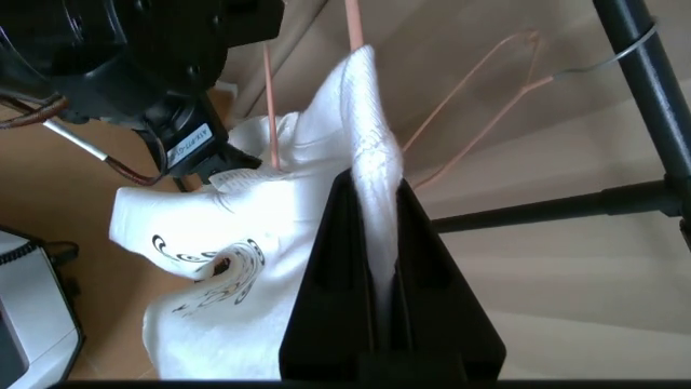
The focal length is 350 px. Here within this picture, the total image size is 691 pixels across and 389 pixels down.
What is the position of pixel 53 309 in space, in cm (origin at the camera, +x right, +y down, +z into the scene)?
(-65.0, 25.8, 76.7)

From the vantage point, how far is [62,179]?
100.8 cm

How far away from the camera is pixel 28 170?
3.178 feet

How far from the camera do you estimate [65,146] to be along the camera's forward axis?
1024 millimetres

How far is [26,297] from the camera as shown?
0.743 m

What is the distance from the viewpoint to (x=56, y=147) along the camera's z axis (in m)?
1.012

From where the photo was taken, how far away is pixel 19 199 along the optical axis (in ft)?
3.116

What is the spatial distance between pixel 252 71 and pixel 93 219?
666 millimetres

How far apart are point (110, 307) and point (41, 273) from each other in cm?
31.7

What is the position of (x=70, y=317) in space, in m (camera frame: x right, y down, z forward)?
(-0.625, 0.281, 0.784)

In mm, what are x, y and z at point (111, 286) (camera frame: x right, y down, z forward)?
(-701, 279, 1040)

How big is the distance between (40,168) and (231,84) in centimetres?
63.2

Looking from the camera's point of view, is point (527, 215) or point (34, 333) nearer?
point (527, 215)

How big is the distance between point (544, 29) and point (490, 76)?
111 millimetres

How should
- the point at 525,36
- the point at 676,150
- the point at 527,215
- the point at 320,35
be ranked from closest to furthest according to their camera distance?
the point at 676,150 → the point at 527,215 → the point at 525,36 → the point at 320,35

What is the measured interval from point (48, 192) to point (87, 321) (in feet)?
1.279

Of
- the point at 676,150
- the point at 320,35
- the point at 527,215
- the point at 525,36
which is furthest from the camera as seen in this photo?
the point at 320,35

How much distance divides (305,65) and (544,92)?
61.2 cm

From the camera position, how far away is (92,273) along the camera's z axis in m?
1.017

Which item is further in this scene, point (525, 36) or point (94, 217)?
point (94, 217)

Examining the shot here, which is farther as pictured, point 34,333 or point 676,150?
point 34,333

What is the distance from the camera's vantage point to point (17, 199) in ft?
3.107

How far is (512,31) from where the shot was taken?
56.1 centimetres
